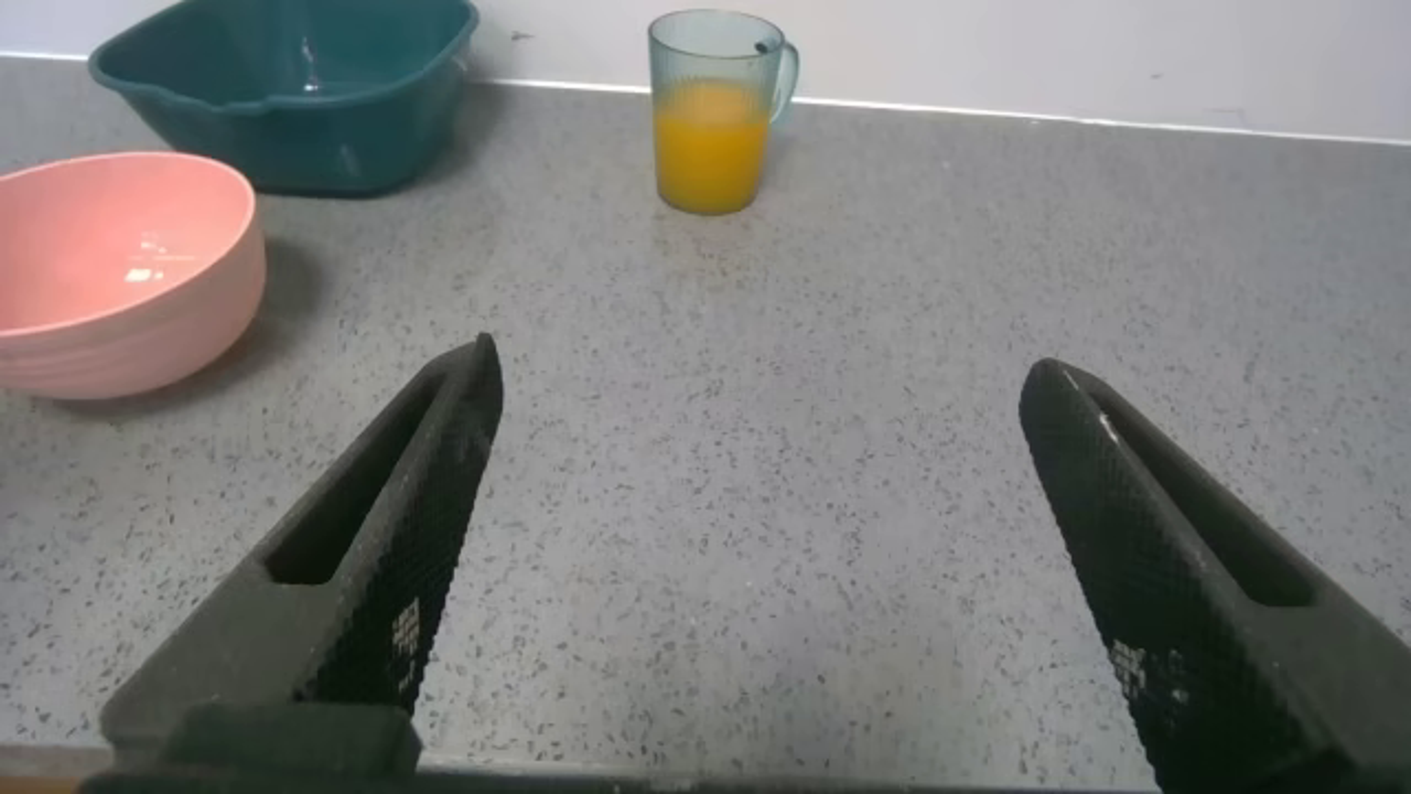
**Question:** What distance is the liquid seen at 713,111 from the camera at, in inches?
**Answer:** It's roughly 17.2 in from the lens.

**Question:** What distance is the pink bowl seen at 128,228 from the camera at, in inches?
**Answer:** It's roughly 15.1 in from the lens.

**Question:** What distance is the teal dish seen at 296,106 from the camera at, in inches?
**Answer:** It's roughly 16.0 in from the lens.

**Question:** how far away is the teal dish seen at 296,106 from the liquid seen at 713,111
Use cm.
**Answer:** The distance is about 24.1 cm.

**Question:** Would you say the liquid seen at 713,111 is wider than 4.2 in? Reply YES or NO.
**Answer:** NO

